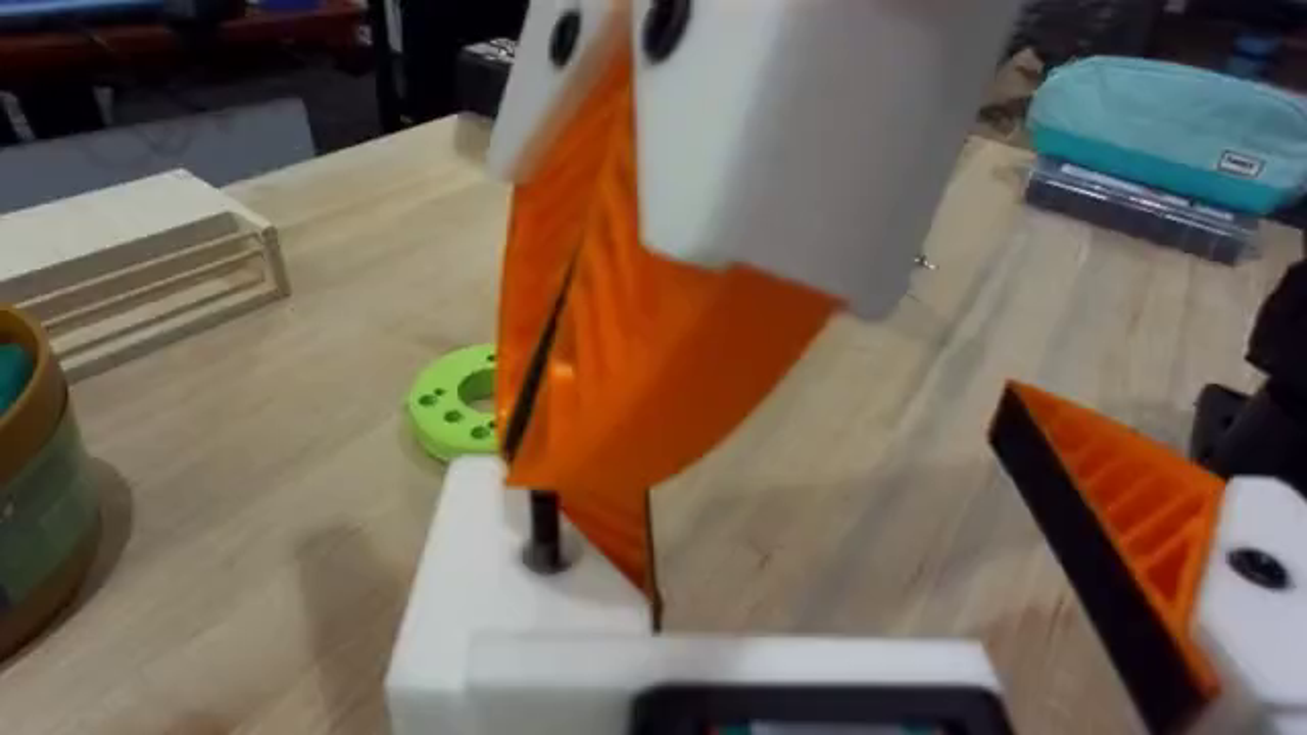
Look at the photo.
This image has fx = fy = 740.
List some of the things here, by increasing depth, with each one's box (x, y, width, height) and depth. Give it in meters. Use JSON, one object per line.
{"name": "white plastic device", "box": [386, 457, 613, 278], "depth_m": 0.095}
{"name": "green plastic ring", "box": [406, 345, 92, 116], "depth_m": 0.395}
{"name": "white wooden box", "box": [0, 169, 290, 211], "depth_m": 0.417}
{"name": "teal pencil case", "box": [1027, 57, 280, 157], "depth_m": 0.660}
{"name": "clear plastic case", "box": [1025, 157, 235, 108], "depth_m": 0.692}

